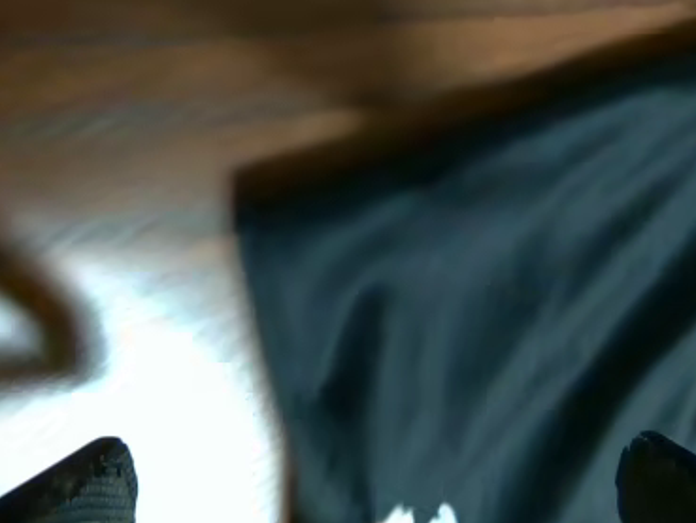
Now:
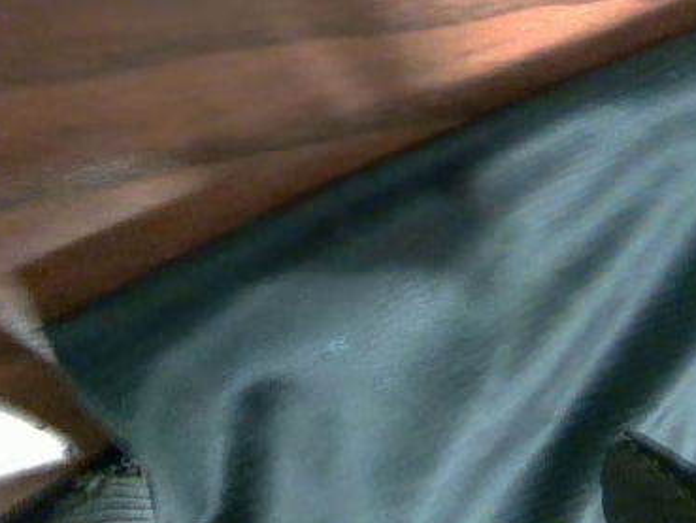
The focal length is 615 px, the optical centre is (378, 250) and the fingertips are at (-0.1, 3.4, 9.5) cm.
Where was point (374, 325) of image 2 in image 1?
[464, 251]
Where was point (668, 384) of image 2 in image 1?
[684, 336]
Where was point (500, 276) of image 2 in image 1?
[562, 225]
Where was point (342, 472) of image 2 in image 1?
[427, 370]
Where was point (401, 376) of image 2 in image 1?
[479, 297]
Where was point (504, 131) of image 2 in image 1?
[578, 105]
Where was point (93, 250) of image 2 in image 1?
[282, 161]
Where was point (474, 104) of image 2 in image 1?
[556, 81]
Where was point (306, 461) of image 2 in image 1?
[402, 355]
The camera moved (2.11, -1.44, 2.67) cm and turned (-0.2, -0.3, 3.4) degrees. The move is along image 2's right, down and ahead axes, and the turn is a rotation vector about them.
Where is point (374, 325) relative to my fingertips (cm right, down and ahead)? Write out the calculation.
Match in image 1: (464, 251)
Lens distortion: small
With the camera's turn undone = (464, 251) rotated by (0.2, 0.3, -3.4) degrees = (467, 244)
Shift in x = 467 − 374 = 93 px
Pixels from centre = 467 − 378 = 89 px
Depth = (focal length × move right − pixels from centre × move ahead) / shift = (615 × 2.11 − 89 × 2.67) / 93 = (1297.65 − 237.63) / 93 = 1060.02 / 93 = 11.4 cm
Right of the camera = (x − centre x) × depth / focal length = (374 − 378) × 11.4 / 615 = -0.1 cm
Down from the camera = (y − centre y) × depth / focal length = (325 − 250) × 11.4 / 615 = 1.4 cm
Offset = (right, down, depth) − fingertips = (-0.1, 1.4, 11.4) − (-0.1, 3.4, 9.5) = (0.0, -2.0, 1.9) cm
Would the fingertips close on that exact spot? no
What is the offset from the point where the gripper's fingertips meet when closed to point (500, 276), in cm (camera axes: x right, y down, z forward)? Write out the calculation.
Match in image 1: (562, 225)
Lens distortion: small
With the camera's turn undone = (562, 225) rotated by (0.2, 0.3, -3.4) degrees = (564, 212)
Shift in x = 564 − 500 = 64 px
Pixels from centre = 564 − 378 = 186 px
Depth = (focal length × move right − pixels from centre × move ahead) / shift = (615 × 2.11 − 186 × 2.67) / 64 = (1297.65 − 496.62) / 64 = 801.03 / 64 = 12.5 cm
Right of the camera = (x − centre x) × depth / focal length = (500 − 378) × 12.5 / 615 = 2.5 cm
Down from the camera = (y − centre y) × depth / focal length = (276 − 250) × 12.5 / 615 = 0.5 cm
Offset = (right, down, depth) − fingertips = (2.5, 0.5, 12.5) − (-0.1, 3.4, 9.5) = (2.6, -2.9, 3.0) cm
Would the fingertips close on that exact spot? no
